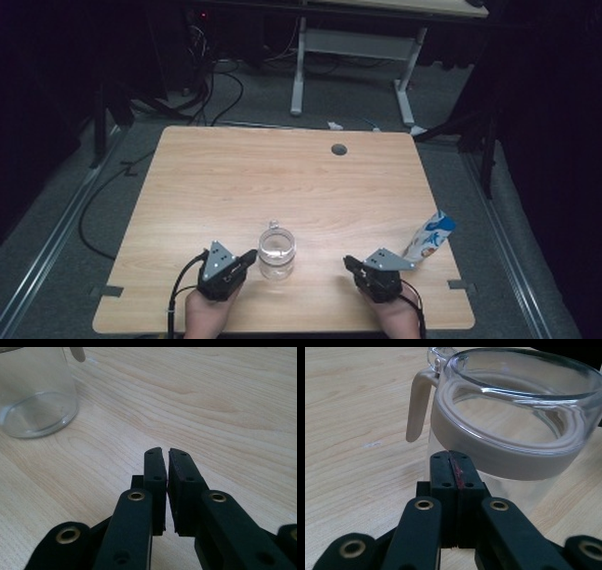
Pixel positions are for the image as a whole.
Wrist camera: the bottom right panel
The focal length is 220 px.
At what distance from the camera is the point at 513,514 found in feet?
0.23

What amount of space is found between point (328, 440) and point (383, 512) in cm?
9.9

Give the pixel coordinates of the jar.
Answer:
(510,432)

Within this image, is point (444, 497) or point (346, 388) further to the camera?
point (346, 388)

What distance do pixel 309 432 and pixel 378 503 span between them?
4.47 inches

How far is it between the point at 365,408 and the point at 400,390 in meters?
0.06

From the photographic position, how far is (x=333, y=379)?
28.7 cm

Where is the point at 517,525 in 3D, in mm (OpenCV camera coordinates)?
(18, 19, 65)

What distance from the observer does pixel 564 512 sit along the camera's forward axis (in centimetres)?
19.8

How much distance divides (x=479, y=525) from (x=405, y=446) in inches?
6.16

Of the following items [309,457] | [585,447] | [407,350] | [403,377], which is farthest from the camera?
[407,350]

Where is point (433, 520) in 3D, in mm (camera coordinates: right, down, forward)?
(-6, 18, 65)

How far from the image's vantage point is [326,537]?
0.14 m

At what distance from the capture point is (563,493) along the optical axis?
0.703 ft

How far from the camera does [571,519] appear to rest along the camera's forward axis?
19.4cm

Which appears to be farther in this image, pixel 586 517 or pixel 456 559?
pixel 586 517

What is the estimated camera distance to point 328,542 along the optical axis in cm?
13.8

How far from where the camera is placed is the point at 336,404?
247mm
